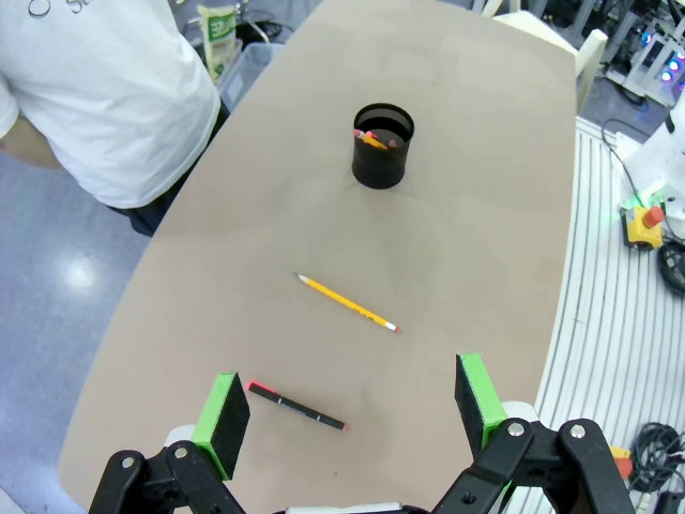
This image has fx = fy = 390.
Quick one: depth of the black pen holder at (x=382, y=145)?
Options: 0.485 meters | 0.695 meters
0.485 meters
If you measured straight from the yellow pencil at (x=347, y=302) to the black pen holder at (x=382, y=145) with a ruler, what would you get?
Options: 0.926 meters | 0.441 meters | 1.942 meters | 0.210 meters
0.210 meters
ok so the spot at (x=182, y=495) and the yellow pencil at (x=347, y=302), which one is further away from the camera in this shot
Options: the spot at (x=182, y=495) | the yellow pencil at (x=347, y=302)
the yellow pencil at (x=347, y=302)
